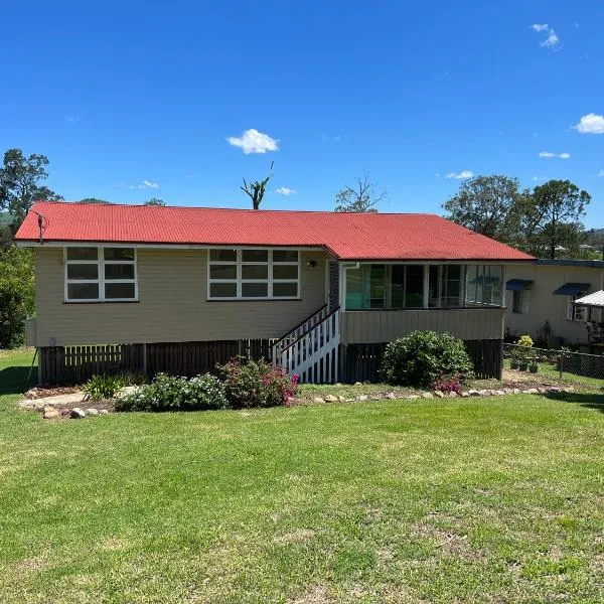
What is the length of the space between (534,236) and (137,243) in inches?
1741

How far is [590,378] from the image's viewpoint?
15.4 metres

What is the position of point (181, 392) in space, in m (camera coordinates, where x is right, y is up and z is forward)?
(-2.26, -1.69, 10.27)

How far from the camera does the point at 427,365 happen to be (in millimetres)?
12703

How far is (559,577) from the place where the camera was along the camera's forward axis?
12.5 feet

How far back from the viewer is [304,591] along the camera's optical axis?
373 cm

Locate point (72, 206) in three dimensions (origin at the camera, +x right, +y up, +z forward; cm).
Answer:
(-615, 256, 1466)

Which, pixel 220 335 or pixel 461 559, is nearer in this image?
pixel 461 559

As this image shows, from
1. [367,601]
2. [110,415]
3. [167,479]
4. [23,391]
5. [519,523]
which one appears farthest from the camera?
[23,391]

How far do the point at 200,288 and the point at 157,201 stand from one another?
52.5 metres

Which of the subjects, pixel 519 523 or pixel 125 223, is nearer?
pixel 519 523

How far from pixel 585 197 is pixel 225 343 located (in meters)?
45.2

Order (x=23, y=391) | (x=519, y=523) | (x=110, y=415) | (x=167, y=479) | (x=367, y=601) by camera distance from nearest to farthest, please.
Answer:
(x=367, y=601) → (x=519, y=523) → (x=167, y=479) → (x=110, y=415) → (x=23, y=391)

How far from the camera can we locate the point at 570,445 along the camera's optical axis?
7266 mm

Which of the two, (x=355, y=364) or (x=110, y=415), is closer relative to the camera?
(x=110, y=415)

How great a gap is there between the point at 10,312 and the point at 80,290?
992 centimetres

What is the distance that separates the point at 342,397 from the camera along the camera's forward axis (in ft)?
37.1

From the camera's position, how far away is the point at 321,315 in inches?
582

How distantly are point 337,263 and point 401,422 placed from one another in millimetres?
6474

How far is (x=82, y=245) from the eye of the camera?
40.4ft

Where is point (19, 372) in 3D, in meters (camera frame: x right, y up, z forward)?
(-7.88, -1.98, 15.23)

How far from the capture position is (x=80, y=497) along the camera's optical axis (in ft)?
18.2

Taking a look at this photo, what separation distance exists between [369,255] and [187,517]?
30.4 feet
